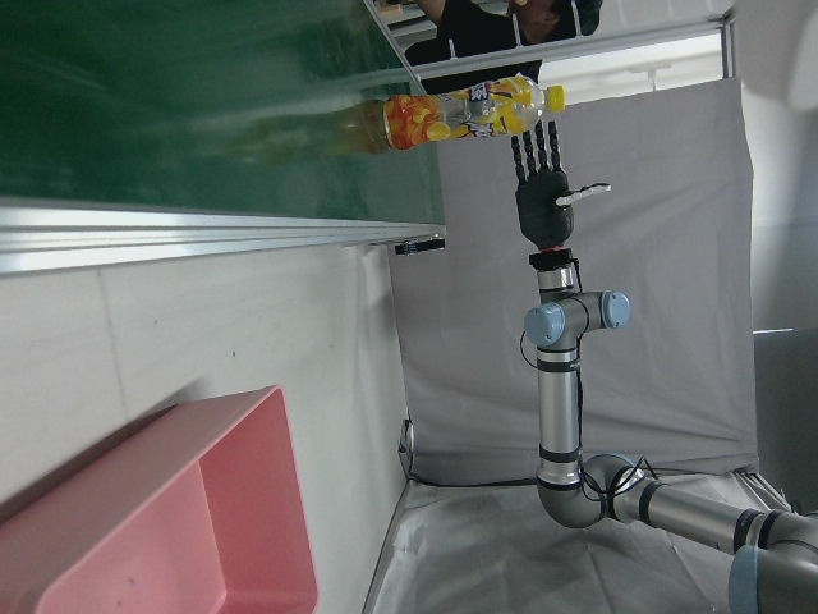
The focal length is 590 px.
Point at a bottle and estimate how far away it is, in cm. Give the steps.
Position in the image: (506, 105)
Opposite edges: (470, 87), (478, 136)
Span in the image = √((478 − 470)² + (136 − 87)²) = 50 px
Real span ≈ 6.6 cm
Distance = focal length × real span / span in the image = 590 × 6.6 / 50 = 77.9 cm
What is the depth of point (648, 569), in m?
1.187
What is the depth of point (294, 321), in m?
0.906
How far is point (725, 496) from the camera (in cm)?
145.2
